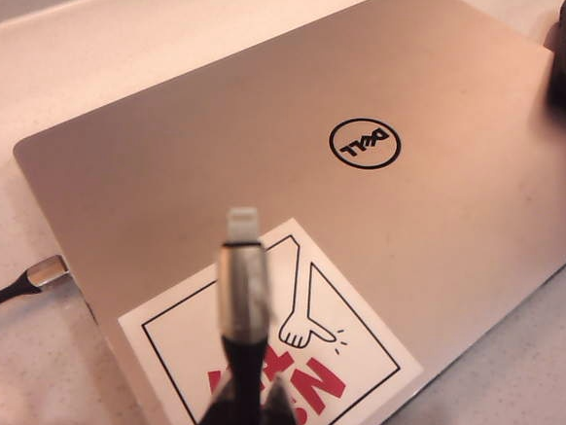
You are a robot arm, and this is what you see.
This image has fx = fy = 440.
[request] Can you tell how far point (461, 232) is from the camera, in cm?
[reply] Its depth is about 21.2 cm.
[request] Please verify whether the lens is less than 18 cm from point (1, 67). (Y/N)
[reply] N
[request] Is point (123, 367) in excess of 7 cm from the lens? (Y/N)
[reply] Y
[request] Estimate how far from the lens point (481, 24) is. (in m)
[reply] The camera is 0.319 m from point (481, 24).
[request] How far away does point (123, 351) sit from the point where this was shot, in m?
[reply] I'd say 0.181 m.
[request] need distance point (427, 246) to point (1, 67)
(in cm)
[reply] About 32.0 cm, straight-line.
